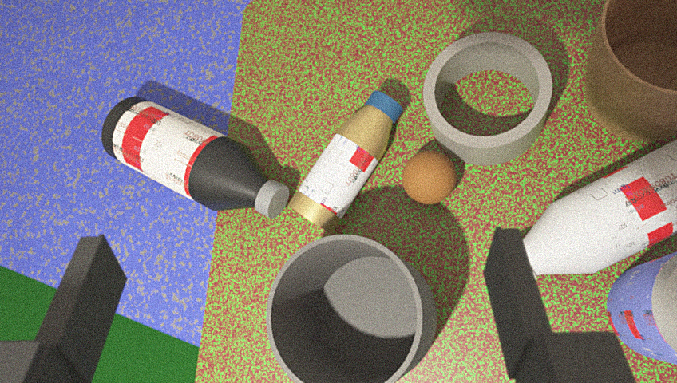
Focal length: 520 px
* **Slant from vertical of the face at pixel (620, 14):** 3 deg
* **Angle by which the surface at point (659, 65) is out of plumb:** 90 deg
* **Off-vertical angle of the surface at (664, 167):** 63 deg
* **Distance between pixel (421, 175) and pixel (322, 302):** 13.5 cm
